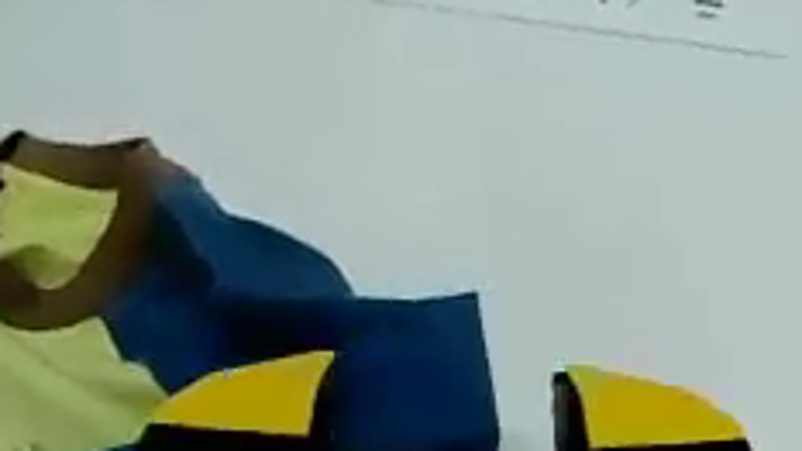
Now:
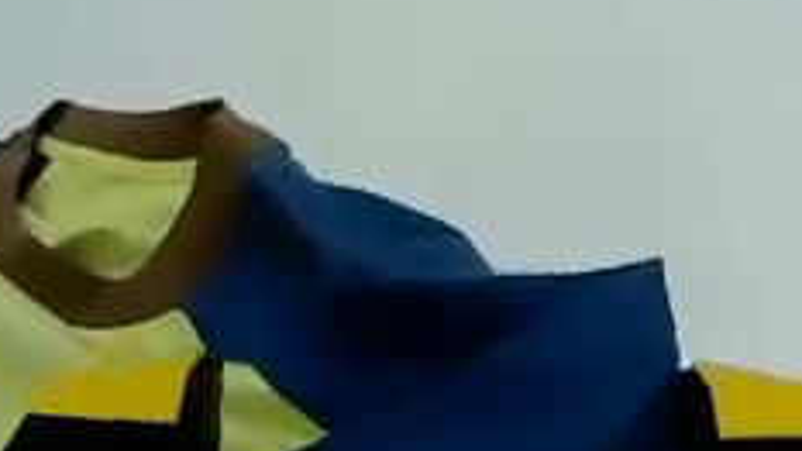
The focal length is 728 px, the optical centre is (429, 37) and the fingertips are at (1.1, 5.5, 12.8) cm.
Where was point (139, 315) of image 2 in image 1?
[66, 320]
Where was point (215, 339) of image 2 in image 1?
[125, 343]
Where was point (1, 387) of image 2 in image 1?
out of view
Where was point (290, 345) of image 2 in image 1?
[183, 351]
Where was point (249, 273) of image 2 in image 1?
[155, 288]
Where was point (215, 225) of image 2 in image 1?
[129, 246]
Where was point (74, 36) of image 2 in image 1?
[40, 71]
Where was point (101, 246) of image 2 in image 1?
[37, 260]
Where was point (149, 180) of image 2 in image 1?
[81, 205]
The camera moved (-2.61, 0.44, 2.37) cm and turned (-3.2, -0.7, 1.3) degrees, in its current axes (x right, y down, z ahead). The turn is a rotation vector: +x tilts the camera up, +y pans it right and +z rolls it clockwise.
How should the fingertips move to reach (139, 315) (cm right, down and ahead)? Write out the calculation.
Match in image 1: (66, 320)
Lens distortion: too large to triangulate
Estimated depth ~ 17.6 cm
Right of the camera ~ -7.9 cm
Down from the camera ~ 7.5 cm
From the fingertips = (right, down, depth) - fingertips = (-7.9, 7.5, 17.6) - (1.1, 5.5, 12.8) = (-9.0, 2.0, 4.8) cm
Between the fingers? no
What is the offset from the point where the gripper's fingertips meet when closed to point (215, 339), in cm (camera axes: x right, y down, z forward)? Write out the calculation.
Match in image 1: (125, 343)
Lens distortion: too large to triangulate
Estimated depth ~ 16.8 cm
Right of the camera ~ -5.4 cm
Down from the camera ~ 7.7 cm
From the fingertips = (right, down, depth) - fingertips = (-5.4, 7.7, 16.8) - (1.1, 5.5, 12.8) = (-6.5, 2.2, 4.0) cm
Between the fingers? no
